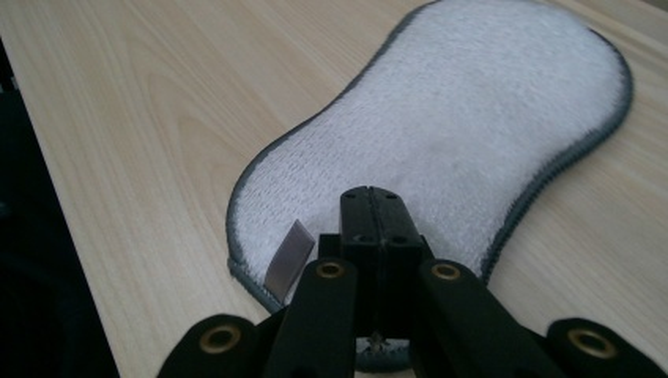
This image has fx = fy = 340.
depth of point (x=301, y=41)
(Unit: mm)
182
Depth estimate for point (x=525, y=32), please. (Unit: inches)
6.3
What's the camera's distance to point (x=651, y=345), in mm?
102
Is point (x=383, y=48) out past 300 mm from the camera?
no
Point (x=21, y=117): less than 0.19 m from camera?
no
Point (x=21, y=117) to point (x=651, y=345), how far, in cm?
41.9
